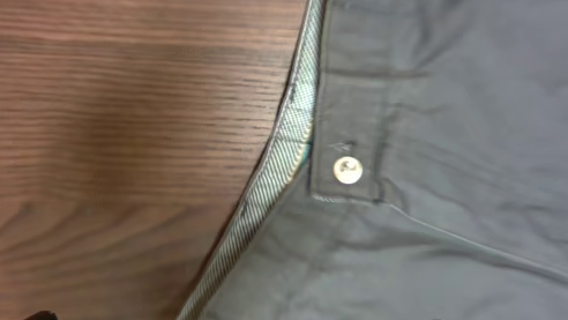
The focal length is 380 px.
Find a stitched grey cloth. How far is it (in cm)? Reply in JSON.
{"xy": [461, 239], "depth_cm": 23.9}
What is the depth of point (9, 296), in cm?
23.2
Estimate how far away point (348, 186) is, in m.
0.23
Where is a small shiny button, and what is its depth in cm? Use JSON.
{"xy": [348, 165], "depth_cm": 22.4}
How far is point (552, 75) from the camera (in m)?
0.22
